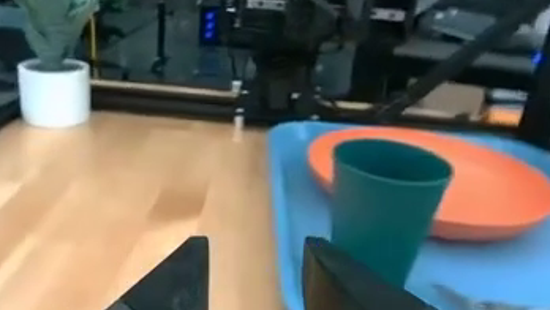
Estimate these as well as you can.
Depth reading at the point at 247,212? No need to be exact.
Approximately 51 cm.
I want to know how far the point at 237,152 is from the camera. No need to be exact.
Approximately 67 cm.
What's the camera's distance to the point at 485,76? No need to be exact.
Approximately 103 cm.
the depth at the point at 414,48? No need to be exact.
Approximately 118 cm.
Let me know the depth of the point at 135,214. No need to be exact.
Approximately 48 cm.
